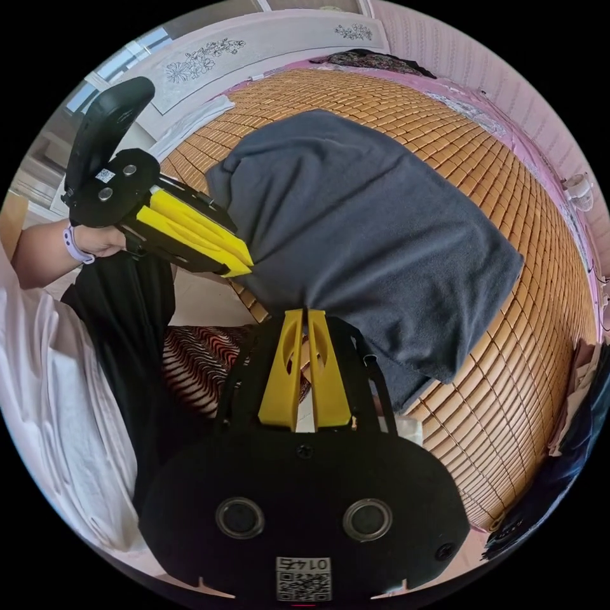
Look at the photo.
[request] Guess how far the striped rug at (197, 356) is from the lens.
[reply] 28.5 cm.
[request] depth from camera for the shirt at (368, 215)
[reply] 18.1 cm.
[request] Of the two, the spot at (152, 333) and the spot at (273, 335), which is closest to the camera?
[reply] The spot at (273, 335).
